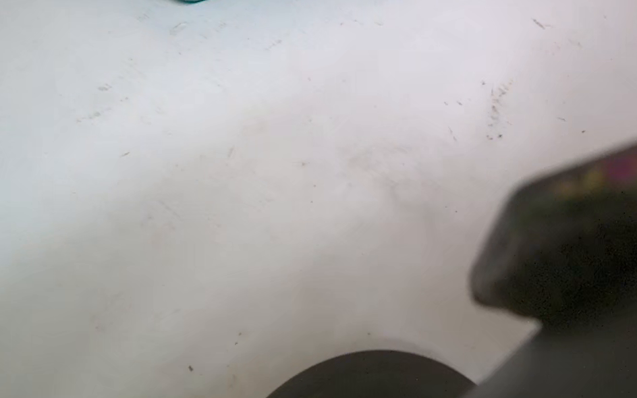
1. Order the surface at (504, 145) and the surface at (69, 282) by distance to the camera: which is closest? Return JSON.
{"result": "surface at (69, 282)"}
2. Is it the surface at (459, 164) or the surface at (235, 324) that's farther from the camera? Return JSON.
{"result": "surface at (459, 164)"}
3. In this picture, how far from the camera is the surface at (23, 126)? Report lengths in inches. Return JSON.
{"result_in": 9.8}
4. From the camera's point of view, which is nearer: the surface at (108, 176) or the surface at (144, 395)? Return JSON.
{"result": "surface at (144, 395)"}
